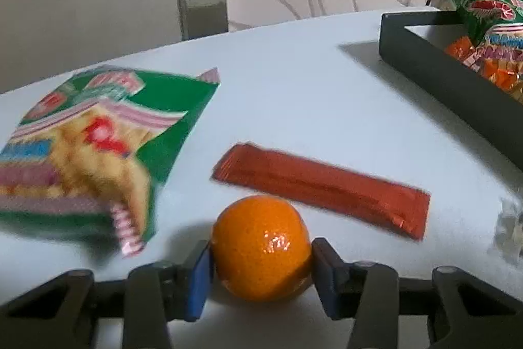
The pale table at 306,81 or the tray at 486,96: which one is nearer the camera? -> The tray
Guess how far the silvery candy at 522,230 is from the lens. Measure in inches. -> 6.6 in
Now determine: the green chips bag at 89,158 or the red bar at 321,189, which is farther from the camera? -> The red bar
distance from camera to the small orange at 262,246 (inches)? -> 5.0 in
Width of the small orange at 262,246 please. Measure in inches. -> 1.4 in
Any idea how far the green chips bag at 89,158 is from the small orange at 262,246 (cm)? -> 7.7 cm
